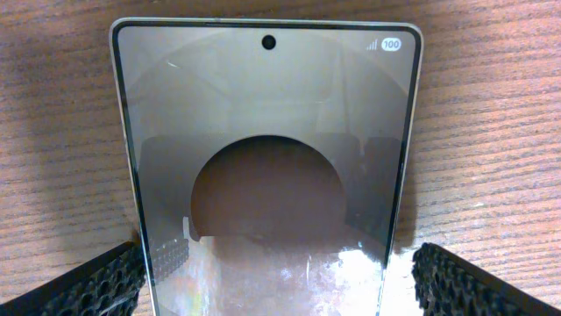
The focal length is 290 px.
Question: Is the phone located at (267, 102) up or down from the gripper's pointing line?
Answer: Up.

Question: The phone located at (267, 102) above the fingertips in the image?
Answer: Yes.

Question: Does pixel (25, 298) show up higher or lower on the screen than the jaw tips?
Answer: Lower.

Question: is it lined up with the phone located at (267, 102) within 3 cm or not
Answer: No.

